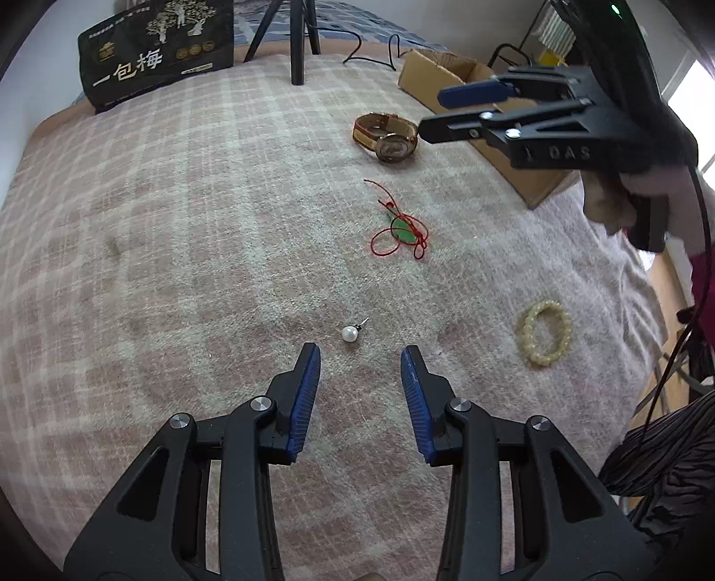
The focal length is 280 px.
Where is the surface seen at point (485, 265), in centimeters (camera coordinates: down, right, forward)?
(-1.3, 9.8, 19.8)

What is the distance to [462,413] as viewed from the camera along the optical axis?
2.85 inches

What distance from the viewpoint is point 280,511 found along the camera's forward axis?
0.10 meters

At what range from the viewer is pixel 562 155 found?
0.09 meters

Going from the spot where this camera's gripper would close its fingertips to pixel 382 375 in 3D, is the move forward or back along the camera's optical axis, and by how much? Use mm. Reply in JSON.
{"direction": "forward", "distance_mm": 19}

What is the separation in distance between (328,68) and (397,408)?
42.0cm

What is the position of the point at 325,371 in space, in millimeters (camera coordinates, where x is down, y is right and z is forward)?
(48, -17, 144)

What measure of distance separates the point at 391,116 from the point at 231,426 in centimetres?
27.5

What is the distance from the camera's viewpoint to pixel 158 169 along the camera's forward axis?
0.18 metres

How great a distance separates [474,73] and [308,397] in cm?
51.5

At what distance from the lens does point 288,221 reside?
0.18 m

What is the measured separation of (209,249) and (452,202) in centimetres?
19.2

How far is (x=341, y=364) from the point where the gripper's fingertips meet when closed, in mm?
22

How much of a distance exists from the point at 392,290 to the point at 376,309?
0.02 meters

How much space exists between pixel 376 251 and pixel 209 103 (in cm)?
25.8

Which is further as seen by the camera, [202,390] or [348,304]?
[348,304]

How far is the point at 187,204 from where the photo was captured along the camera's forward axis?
0.17 meters

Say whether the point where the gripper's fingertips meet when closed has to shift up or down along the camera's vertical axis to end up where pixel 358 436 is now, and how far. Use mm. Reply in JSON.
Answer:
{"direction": "down", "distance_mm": 48}

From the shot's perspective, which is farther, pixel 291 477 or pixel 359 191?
pixel 359 191

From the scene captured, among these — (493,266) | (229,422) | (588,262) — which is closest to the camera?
(229,422)

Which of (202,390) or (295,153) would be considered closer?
(202,390)

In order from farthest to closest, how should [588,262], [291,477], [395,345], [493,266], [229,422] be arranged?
[588,262]
[493,266]
[395,345]
[291,477]
[229,422]

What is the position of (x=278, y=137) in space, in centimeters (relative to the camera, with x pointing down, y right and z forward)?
(-13.0, -7.2, 21.6)

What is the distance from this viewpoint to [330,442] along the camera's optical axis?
0.13 metres

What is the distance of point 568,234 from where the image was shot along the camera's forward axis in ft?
0.83

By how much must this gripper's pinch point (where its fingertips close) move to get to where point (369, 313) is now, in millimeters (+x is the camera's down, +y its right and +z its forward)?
(-17, 7, 32)

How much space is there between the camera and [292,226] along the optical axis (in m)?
0.18
